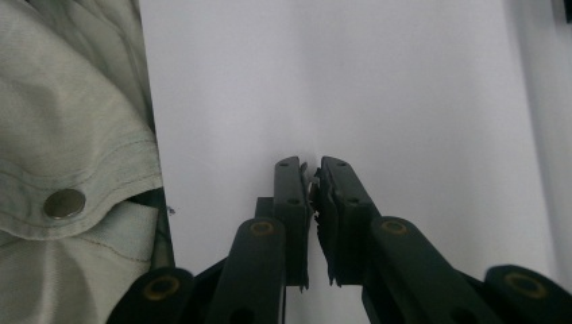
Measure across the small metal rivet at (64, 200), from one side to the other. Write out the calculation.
Real size ≈ 1.3 cm
Edge pixels: (64, 189), (64, 218)
Apparent size = 218 - 189 = 29 px
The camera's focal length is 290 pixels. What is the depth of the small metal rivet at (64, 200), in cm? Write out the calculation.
Distance = focal length × real size / apparent size = 290 × 1.3 / 29 = 13.0 cm
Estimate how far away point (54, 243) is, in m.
0.131
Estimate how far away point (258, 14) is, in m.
0.113
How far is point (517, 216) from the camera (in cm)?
11.3
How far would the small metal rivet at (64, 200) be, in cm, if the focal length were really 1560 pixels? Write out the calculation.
Distance = focal length × real size / apparent size = 1560 × 1.3 / 29 = 69.9 cm
